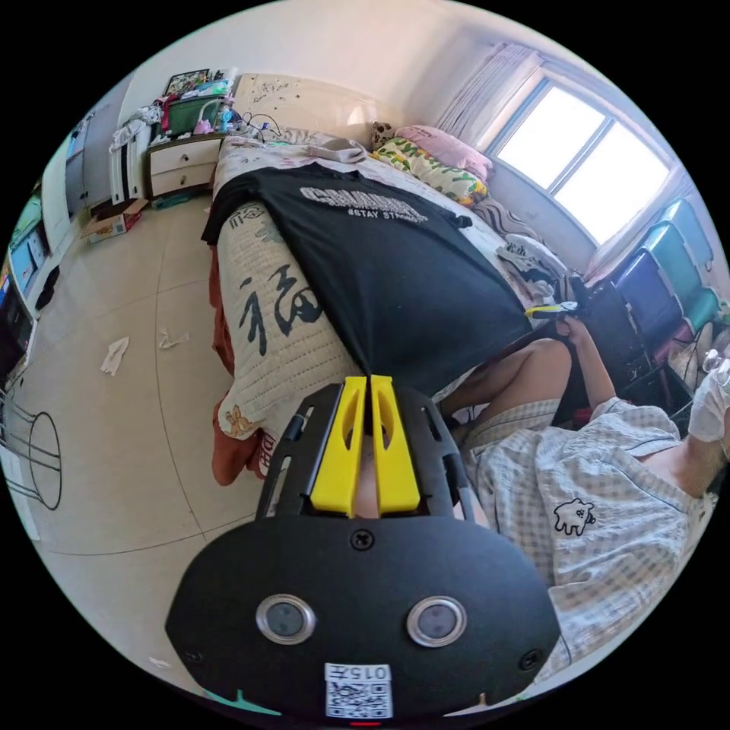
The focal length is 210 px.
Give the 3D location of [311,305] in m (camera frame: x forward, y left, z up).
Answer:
(0.213, 0.058, 0.070)

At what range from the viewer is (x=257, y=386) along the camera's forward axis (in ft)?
0.680

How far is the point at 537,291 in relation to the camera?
2.295 feet

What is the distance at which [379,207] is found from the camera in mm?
481

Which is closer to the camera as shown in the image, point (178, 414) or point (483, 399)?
point (178, 414)

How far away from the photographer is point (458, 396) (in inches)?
32.16

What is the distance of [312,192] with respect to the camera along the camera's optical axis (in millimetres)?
404

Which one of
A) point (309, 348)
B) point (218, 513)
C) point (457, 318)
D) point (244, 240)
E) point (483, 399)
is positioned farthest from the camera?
point (483, 399)

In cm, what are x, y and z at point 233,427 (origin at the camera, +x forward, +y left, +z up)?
(23.8, 17.2, -7.1)

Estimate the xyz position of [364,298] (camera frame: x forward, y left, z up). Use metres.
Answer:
(0.248, 0.003, 0.089)

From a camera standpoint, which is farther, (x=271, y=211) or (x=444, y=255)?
(x=444, y=255)

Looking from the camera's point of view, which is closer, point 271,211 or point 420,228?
point 271,211

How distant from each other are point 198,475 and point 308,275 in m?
0.631

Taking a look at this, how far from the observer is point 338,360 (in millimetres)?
207

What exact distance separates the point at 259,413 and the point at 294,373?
71 millimetres

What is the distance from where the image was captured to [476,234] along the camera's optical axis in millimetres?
828

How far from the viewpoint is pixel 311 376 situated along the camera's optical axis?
0.663 ft

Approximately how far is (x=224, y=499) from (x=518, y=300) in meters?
1.076

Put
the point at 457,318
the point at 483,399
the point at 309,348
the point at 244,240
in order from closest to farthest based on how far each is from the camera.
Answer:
the point at 309,348, the point at 244,240, the point at 457,318, the point at 483,399

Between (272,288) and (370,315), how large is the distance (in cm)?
11.9

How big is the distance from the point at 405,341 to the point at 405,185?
3.606 feet

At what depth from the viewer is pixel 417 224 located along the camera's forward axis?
51.4cm

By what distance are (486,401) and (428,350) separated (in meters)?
0.611
